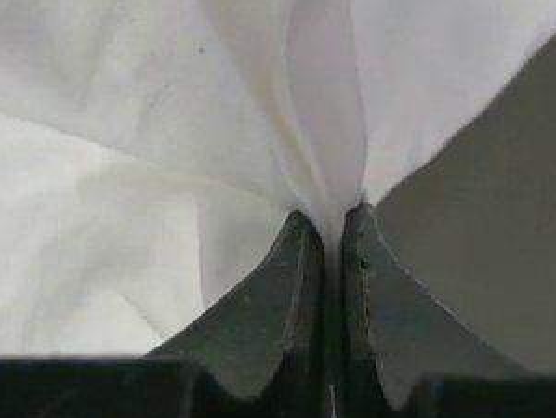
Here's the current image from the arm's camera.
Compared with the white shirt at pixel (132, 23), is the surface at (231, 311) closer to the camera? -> Yes.
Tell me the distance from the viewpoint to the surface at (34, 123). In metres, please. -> It's about 0.227 metres away.
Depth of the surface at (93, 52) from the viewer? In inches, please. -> 8.4 inches, roughly.
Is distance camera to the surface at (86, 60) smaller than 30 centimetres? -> Yes.
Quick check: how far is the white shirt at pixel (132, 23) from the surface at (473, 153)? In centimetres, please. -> Best guess: 12.0 centimetres.
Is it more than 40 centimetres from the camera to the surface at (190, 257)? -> No.
